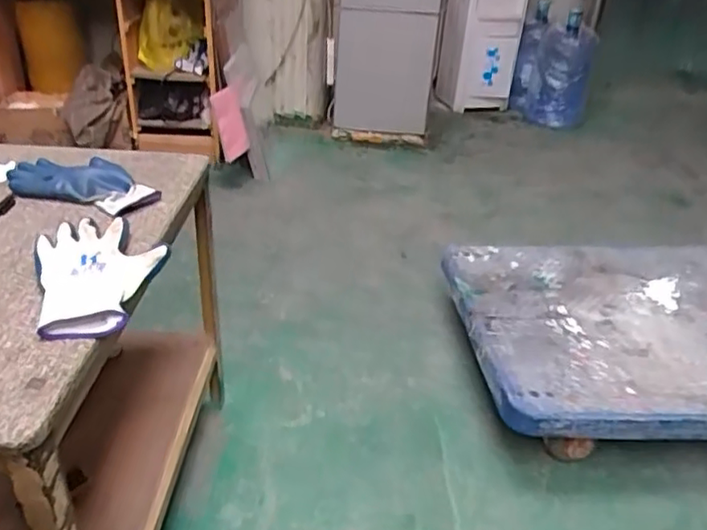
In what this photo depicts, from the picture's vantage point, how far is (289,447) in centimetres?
115.5

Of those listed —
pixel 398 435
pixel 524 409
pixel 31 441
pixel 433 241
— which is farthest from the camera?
pixel 433 241

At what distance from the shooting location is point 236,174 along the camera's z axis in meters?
2.160

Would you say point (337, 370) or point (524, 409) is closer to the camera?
point (524, 409)

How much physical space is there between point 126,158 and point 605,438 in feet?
2.946

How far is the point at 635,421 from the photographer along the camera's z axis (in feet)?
3.529

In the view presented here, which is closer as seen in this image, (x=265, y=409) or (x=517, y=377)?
(x=517, y=377)

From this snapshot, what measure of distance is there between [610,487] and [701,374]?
10.31 inches

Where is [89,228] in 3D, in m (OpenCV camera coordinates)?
(-0.305, -0.042, 0.722)

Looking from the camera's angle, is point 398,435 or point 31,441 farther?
point 398,435

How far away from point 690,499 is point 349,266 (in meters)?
0.878

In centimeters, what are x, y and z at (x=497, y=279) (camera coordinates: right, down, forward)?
(32.0, 3.1, 144.1)

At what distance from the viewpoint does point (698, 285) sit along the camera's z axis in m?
1.455

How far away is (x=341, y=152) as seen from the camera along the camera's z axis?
2453mm

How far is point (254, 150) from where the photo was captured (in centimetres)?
213.9

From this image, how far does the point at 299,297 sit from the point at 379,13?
4.214 feet

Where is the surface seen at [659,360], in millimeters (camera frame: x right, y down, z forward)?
(571, 178, 1231)

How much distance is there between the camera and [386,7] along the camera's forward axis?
237.0 centimetres

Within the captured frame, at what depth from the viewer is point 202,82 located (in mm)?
2101

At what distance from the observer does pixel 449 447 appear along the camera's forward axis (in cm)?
121.9

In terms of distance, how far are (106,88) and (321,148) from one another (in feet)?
2.672

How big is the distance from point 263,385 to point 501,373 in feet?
1.631

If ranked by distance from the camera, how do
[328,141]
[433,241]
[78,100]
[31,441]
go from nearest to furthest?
[31,441], [433,241], [78,100], [328,141]
